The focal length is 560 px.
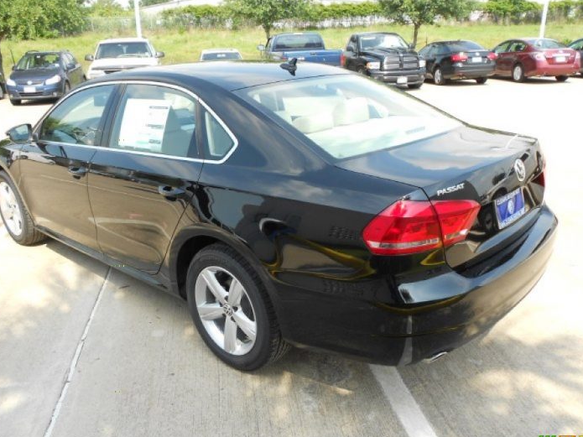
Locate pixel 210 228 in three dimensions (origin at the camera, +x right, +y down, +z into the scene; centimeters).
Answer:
(-42, 5, 289)

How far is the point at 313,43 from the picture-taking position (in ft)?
62.4

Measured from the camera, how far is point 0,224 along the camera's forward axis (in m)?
5.86

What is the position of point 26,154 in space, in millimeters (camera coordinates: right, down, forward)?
(-2183, -525, 4541)

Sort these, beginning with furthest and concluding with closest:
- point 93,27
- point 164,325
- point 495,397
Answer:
point 93,27, point 164,325, point 495,397

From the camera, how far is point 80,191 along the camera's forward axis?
3.91 meters

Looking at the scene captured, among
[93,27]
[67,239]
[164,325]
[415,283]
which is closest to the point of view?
[415,283]

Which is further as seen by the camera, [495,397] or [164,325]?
[164,325]

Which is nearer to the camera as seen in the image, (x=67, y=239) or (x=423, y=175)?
(x=423, y=175)

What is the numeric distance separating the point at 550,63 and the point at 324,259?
61.6 feet

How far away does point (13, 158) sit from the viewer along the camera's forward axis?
4744 mm

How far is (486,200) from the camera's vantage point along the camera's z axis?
2572 mm

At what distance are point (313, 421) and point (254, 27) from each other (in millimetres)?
42409

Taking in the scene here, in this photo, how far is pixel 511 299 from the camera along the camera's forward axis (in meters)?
2.78

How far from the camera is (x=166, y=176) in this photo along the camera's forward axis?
3.16 m

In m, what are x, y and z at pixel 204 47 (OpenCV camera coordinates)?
(-5.67, -11.11, 36.07)

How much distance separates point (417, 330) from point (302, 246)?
2.04 feet

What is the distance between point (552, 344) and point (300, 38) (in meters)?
17.2

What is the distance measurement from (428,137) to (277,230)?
1072 mm

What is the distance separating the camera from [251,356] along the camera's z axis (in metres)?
2.98

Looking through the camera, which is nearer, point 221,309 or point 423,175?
point 423,175

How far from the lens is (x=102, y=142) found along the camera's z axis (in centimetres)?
373

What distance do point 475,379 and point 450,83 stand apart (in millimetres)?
19072
